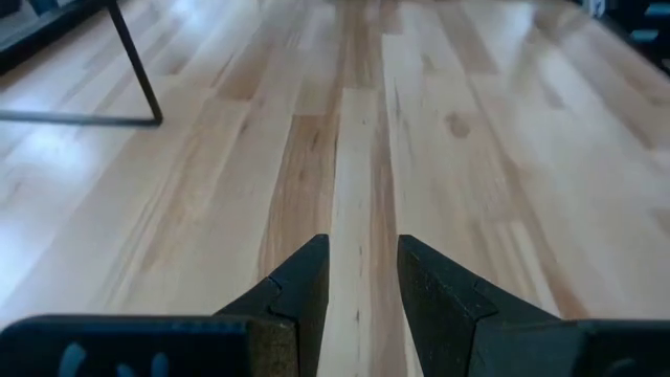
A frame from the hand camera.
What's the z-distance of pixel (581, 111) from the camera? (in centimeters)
33.0

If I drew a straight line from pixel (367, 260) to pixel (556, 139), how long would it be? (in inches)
8.4

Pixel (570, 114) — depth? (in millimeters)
325

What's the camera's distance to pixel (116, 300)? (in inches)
7.5

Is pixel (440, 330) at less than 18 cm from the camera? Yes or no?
Yes

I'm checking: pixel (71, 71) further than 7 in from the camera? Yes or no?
Yes

